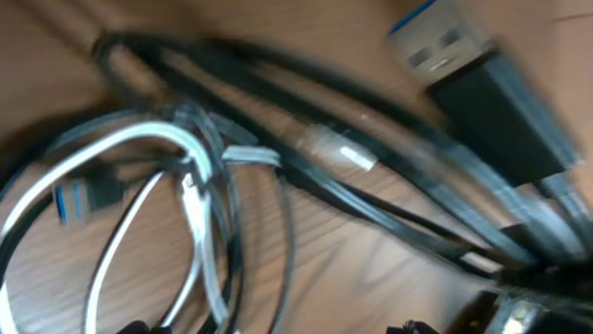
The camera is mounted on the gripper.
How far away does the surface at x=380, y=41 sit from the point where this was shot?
About 36.0 cm from the camera.
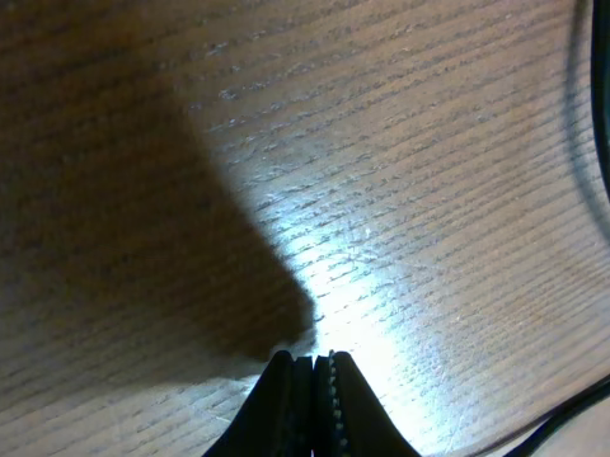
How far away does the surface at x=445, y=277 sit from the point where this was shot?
About 10.8 cm from the camera.
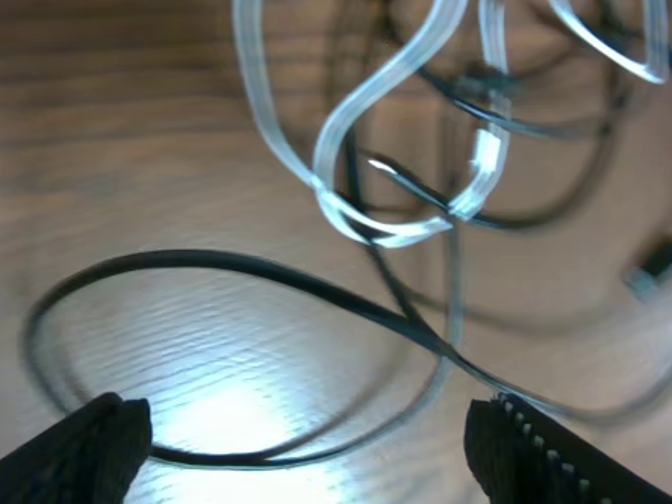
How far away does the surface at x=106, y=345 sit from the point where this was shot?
About 19.6 cm from the camera.
